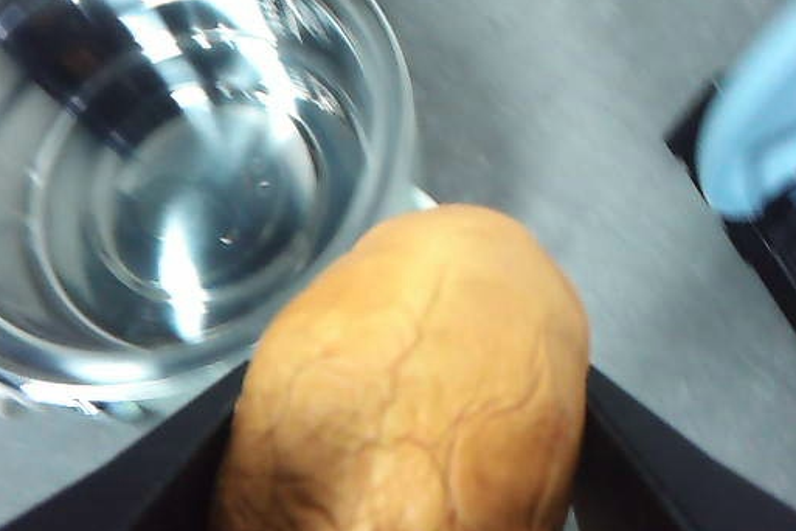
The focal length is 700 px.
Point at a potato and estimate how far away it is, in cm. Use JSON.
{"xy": [415, 409], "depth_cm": 8.5}
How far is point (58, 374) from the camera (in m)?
0.28
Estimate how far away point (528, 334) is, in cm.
9.3
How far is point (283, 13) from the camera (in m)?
0.36
